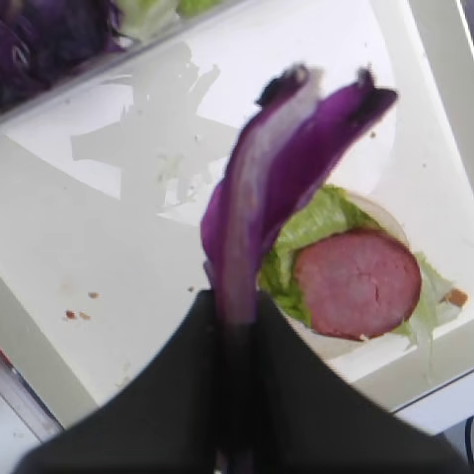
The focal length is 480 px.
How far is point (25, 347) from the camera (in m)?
0.237
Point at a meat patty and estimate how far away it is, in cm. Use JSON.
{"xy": [358, 276], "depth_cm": 23.3}
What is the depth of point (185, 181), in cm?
23.6
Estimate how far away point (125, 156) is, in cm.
22.8
